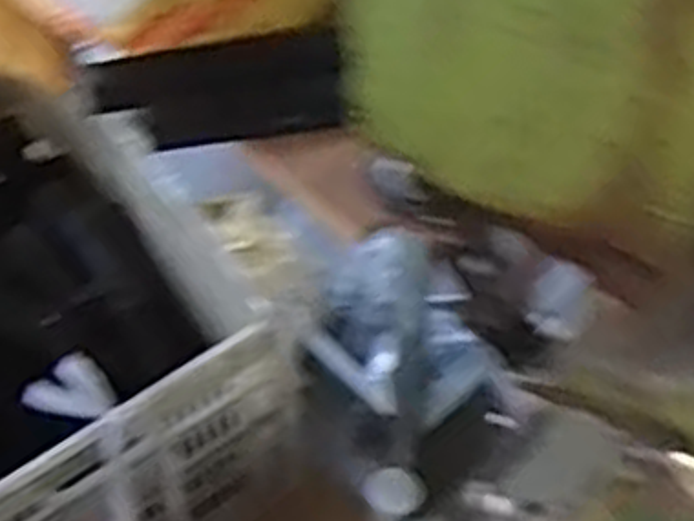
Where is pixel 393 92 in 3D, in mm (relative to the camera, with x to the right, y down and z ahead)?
(12, -43, 310)

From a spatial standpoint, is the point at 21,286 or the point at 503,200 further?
the point at 21,286

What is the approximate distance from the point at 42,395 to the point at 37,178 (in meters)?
0.498

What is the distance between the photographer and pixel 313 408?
5.181 feet

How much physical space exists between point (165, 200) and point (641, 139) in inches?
45.66

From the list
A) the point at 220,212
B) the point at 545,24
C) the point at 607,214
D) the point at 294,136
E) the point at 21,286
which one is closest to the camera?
the point at 545,24

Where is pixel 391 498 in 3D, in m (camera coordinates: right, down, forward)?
(0.057, 0.306, 1.549)

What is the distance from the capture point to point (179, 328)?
165.0 centimetres

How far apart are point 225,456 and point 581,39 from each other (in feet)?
3.936

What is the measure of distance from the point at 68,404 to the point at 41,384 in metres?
0.036

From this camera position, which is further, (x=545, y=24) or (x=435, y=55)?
(x=435, y=55)

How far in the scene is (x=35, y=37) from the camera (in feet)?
4.430

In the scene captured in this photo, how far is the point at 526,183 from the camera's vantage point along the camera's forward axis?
0.294 metres

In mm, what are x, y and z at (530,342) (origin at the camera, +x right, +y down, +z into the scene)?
(64, 28, 418)

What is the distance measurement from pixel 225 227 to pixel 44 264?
34.1 cm

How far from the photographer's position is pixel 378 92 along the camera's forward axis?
0.314 metres

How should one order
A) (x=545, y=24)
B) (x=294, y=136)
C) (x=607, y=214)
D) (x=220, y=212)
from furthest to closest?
(x=220, y=212), (x=294, y=136), (x=607, y=214), (x=545, y=24)

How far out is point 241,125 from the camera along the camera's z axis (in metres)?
0.944

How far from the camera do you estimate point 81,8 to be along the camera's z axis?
90.7 centimetres

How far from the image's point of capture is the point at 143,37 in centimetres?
94.5

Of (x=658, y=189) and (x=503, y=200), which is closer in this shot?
(x=658, y=189)

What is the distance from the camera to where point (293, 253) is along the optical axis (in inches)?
64.98
